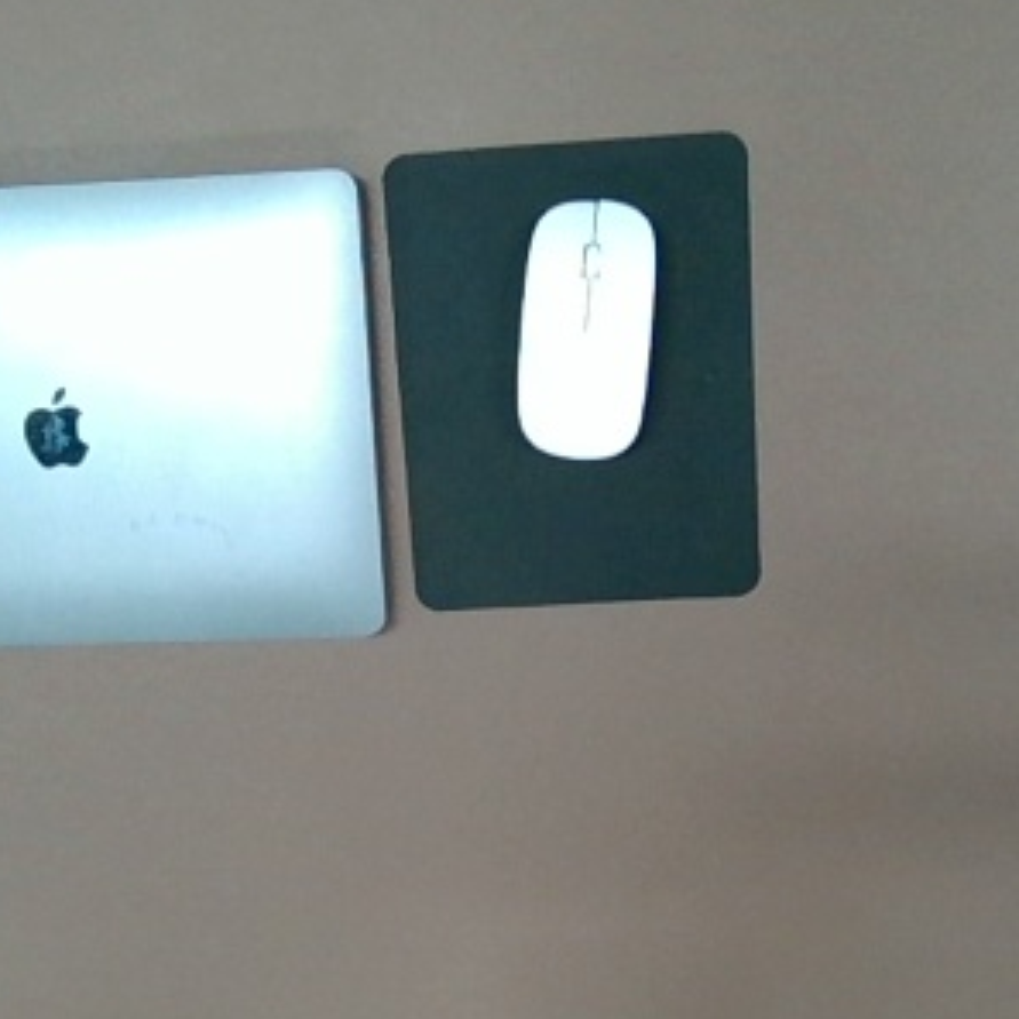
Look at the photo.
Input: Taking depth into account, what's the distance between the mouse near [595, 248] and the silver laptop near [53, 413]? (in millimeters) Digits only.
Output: 264
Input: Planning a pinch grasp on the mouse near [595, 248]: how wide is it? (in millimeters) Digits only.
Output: 57
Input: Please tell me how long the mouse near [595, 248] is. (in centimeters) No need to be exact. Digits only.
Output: 11
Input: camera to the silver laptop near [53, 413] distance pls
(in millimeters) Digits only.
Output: 621
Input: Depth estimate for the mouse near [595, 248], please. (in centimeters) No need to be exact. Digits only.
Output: 59
